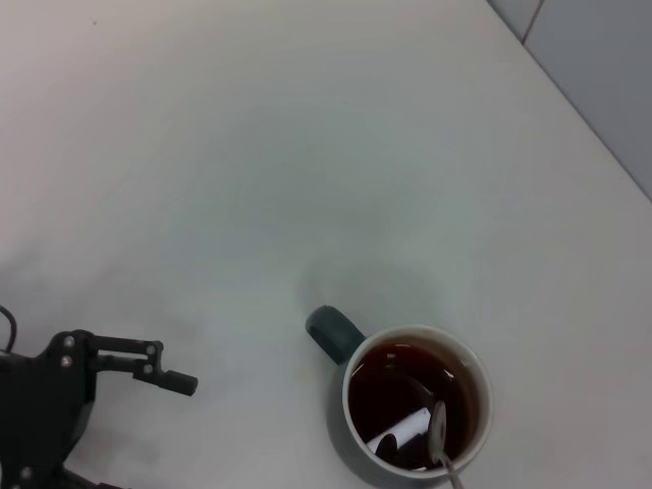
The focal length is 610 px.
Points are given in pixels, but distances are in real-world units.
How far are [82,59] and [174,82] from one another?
0.251 ft

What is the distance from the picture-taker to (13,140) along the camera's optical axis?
465mm

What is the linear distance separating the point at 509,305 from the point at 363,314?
0.339 feet

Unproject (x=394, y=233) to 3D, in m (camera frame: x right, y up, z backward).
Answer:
(0.045, 0.009, -0.450)

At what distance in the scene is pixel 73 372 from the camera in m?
0.304

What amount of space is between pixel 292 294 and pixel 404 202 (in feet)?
0.360

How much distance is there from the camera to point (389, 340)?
366 mm

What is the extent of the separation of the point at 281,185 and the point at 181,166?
0.076m

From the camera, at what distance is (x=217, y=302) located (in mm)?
426

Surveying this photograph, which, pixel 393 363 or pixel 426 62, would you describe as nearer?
pixel 393 363

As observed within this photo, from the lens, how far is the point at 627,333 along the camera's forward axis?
430 mm

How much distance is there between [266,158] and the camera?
46.9 centimetres

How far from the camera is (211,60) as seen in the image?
1.638 feet

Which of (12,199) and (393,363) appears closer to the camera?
(393,363)

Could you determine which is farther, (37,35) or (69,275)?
(37,35)

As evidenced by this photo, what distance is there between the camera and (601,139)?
485mm

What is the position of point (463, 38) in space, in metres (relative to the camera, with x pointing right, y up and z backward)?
(0.108, 0.173, -0.517)

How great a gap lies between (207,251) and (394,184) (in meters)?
0.147

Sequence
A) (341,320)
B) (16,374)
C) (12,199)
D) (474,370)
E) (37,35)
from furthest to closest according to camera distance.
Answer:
(37,35) → (12,199) → (341,320) → (474,370) → (16,374)

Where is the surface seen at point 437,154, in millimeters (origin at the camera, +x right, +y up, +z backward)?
(81, 71, -475)

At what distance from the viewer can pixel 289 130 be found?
47.9 centimetres

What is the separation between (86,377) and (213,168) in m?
0.201

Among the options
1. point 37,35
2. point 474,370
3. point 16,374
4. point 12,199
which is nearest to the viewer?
point 16,374
